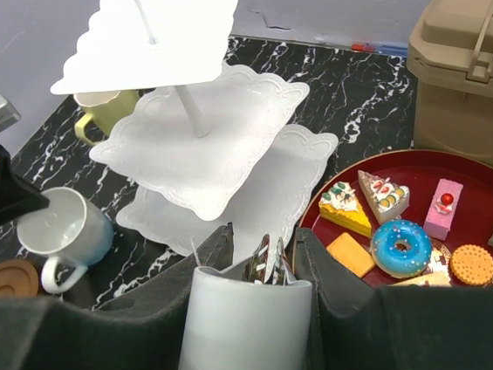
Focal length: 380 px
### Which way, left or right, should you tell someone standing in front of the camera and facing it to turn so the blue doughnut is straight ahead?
left

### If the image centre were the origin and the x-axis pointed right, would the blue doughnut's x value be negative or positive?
positive

